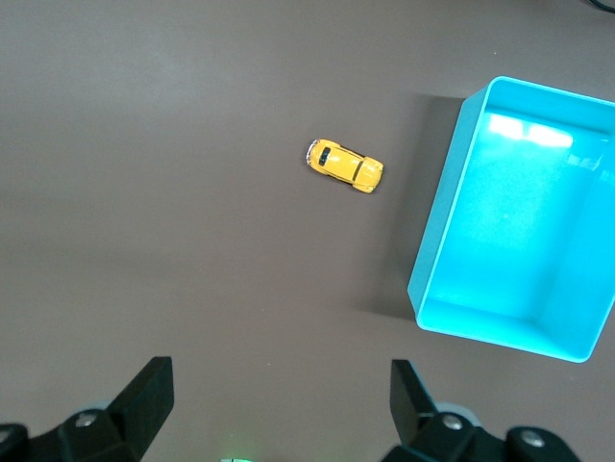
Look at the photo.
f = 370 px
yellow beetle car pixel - <345, 166>
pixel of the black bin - Not in frame
